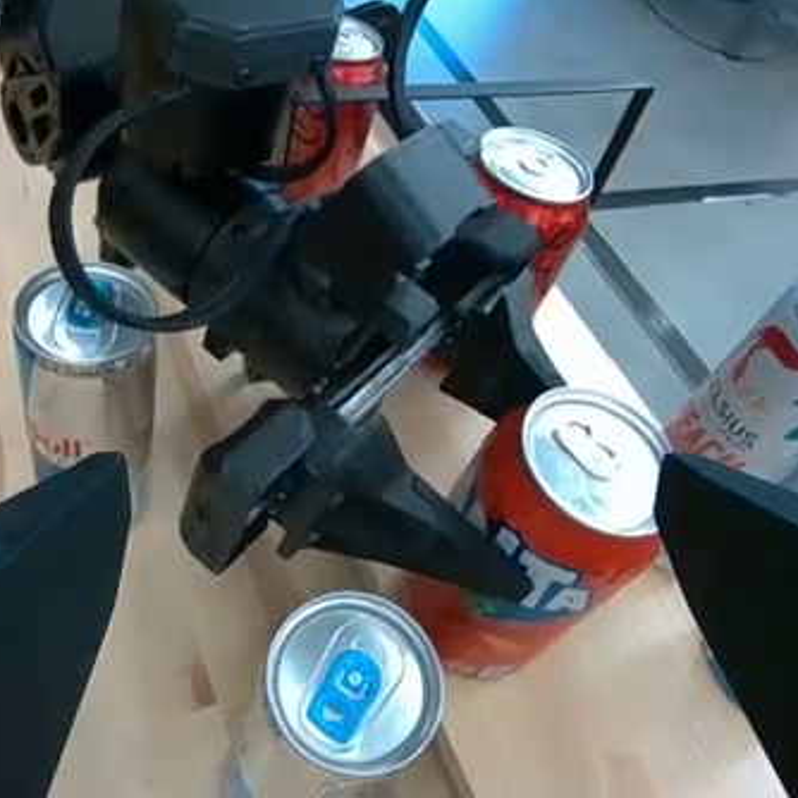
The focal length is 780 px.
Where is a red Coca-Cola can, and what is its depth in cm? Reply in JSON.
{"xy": [361, 46], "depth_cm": 47.8}
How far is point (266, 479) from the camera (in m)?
0.209
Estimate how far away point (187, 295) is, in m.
0.284
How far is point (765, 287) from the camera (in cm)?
204.8
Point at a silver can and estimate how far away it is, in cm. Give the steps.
Pixel: (340, 722)
Opposite edges: (259, 695), (443, 695)
Span in pixels = 443 - 259 = 184 px
Physical span ≈ 5.3 cm
Distance from the camera = focal length * physical span / span in pixels = 780 * 5.3 / 184 = 22.5 cm
